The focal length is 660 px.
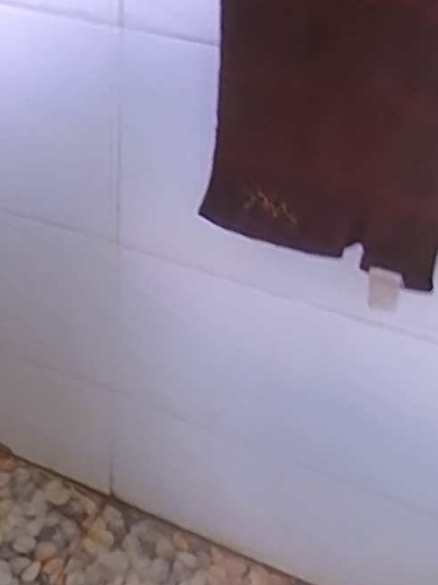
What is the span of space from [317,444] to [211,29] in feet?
2.17

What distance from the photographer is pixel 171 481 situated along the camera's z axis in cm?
123.4

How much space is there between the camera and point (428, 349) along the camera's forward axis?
88.8 centimetres

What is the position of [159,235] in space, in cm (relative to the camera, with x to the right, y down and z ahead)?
(-8.7, -8.0, 93.1)

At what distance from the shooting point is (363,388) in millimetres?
987

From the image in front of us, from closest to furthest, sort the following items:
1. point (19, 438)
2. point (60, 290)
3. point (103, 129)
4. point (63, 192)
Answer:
point (103, 129)
point (63, 192)
point (60, 290)
point (19, 438)

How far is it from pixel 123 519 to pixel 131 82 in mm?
897

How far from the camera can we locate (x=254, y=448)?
1132 millimetres

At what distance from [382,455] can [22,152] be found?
2.314ft

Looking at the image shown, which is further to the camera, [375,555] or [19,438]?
[19,438]

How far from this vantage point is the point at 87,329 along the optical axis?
1.12 meters

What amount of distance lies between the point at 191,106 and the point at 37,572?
0.91 m

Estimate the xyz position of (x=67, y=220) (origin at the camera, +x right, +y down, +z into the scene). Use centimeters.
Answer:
(-23.0, -10.7, 98.3)

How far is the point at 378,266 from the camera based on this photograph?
0.68 meters

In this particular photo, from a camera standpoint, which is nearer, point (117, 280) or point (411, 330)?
point (411, 330)

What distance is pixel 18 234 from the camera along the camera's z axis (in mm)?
1039

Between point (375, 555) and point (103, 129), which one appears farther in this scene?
point (375, 555)

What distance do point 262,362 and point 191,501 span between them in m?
0.38

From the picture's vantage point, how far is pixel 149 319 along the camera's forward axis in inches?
41.13

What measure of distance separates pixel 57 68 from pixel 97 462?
0.78 metres

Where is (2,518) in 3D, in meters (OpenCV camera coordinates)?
(-0.439, 0.457, 1.289)

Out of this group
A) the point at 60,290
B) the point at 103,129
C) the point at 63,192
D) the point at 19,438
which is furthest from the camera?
the point at 19,438

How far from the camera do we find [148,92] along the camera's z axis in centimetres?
79.4
